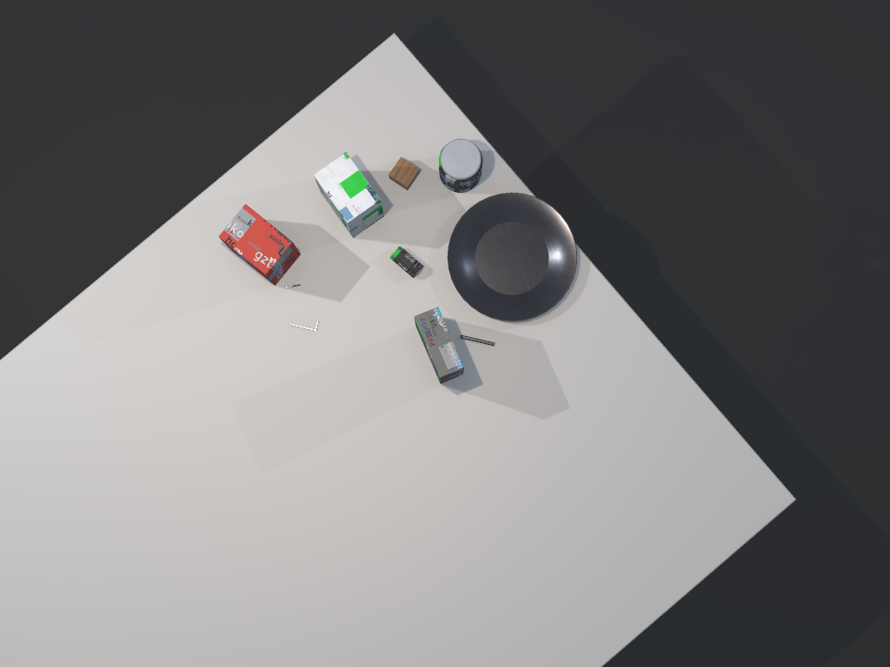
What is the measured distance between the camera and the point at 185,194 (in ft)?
12.350

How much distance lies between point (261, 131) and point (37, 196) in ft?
1.562

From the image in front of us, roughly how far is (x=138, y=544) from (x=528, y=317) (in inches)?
28.49

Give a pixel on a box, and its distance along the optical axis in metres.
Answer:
(260,244), 2.826 metres

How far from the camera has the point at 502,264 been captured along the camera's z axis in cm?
297.8

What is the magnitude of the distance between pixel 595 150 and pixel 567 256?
851 mm

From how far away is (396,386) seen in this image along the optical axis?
9.730ft

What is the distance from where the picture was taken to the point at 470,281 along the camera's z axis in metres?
2.969

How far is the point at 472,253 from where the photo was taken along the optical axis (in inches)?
117.23

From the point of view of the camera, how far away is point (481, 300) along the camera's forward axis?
9.716 feet

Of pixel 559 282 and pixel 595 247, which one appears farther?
pixel 595 247

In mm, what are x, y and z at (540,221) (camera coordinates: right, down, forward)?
(154, -182, 2978)

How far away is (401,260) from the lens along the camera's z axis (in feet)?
9.703

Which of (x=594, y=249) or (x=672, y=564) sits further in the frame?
(x=594, y=249)

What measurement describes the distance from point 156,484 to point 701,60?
5.007ft

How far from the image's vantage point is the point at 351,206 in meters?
2.816

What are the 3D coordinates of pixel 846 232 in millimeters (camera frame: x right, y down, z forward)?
(820, -207, 3757)

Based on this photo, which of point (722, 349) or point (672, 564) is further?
point (722, 349)
